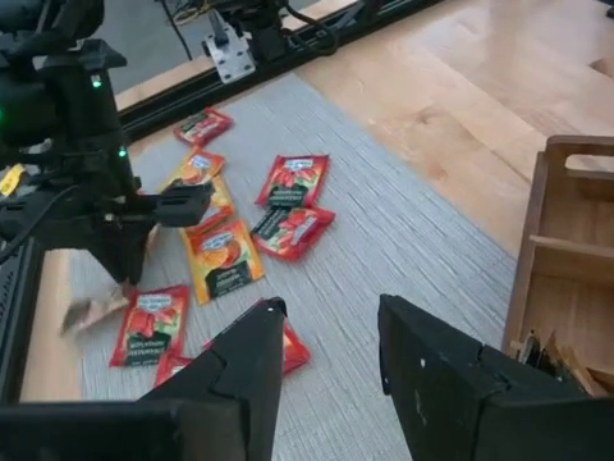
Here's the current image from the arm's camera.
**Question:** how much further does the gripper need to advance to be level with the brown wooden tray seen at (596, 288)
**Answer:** 0.149 meters

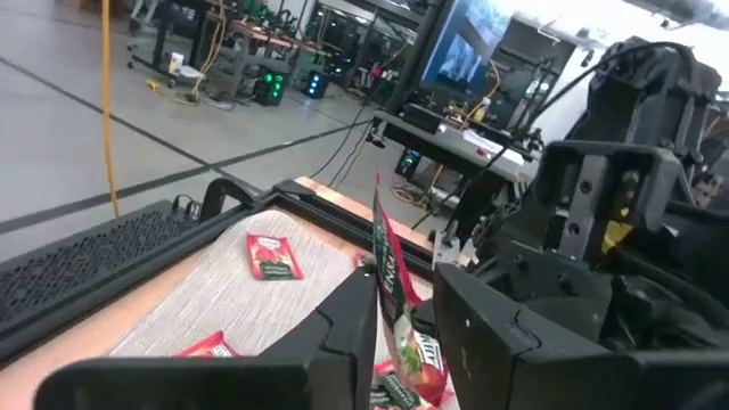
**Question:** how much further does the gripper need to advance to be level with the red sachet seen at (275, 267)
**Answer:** 0.305 meters

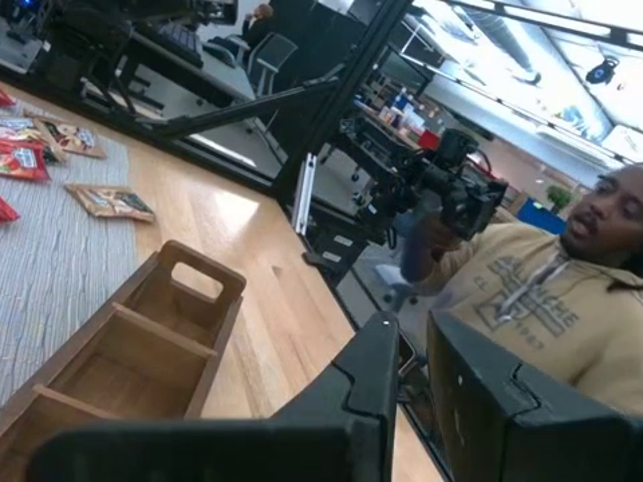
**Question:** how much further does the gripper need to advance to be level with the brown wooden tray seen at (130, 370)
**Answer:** 0.145 meters

